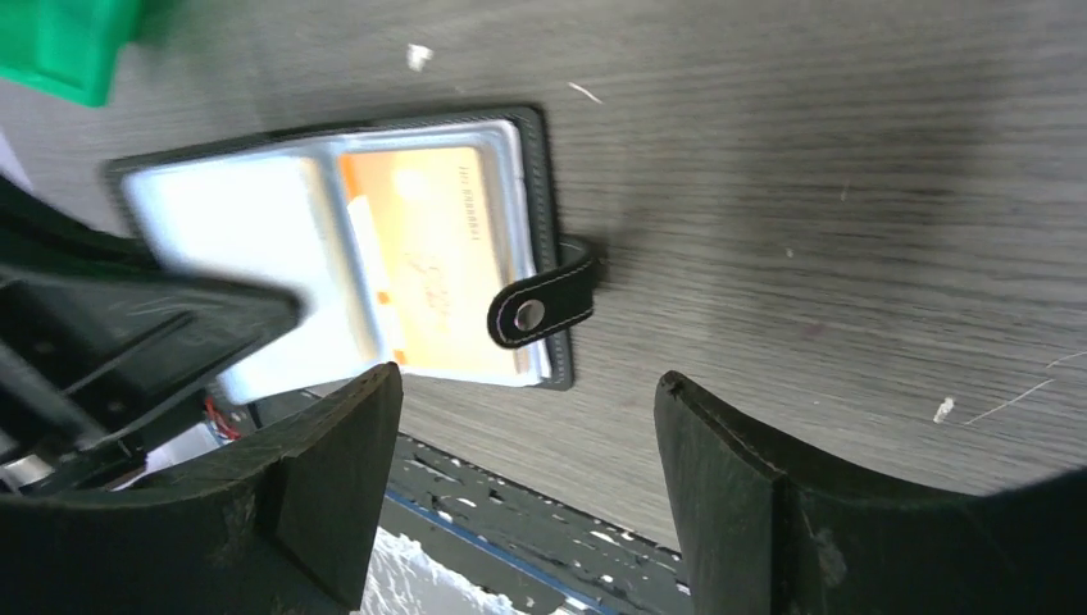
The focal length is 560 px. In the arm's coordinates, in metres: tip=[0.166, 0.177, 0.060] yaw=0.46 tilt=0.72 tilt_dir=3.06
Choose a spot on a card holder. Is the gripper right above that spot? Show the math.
Card holder: pixel (545, 301)
Spot straight below the gripper: (616, 309)
Gap right in the image ≈ -0.009 m
Gap up in the image ≈ 0.012 m
Image right, in the arm's axes = (cos(yaw), sin(yaw)) = (cos(0.46), sin(0.46)) = (0.896, 0.444)
Image up, in the arm's axes = (-sin(yaw), cos(yaw)) = (-0.444, 0.896)
Move = gap right * image right + gap up * image up = -0.009 * (0.896, 0.444) + 0.012 * (-0.444, 0.896) = (-0.013, 0.007) m
New position = tip + move = (0.166, 0.177) + (-0.013, 0.007) = (0.153, 0.184) m
Distance to move = sqrt((-0.013)^2 + 0.007^2) = 0.015 m
Lined up (within 0.02 m)? 0.015 < 0.02, so yes
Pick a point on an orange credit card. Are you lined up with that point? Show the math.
Orange credit card: pixel (421, 188)
Spot straight below the gripper: (616, 309)
Gap right in the image ≈ -0.070 m
Gap up in the image ≈ 0.032 m
Image right, in the arm's axes = (cos(yaw), sin(yaw)) = (cos(0.46), sin(0.46)) = (0.896, 0.444)
Image up, in the arm's axes = (-sin(yaw), cos(yaw)) = (-0.444, 0.896)
Move = gap right * image right + gap up * image up = -0.070 * (0.896, 0.444) + 0.032 * (-0.444, 0.896) = (-0.077, -0.002) m
New position = tip + move = (0.166, 0.177) + (-0.077, -0.002) = (0.089, 0.175) m
Distance to move = sqrt((-0.077)^2 + (-0.002)^2) = 0.077 m
Lined up (within 0.02 m)? 0.077 >= 0.02, so no
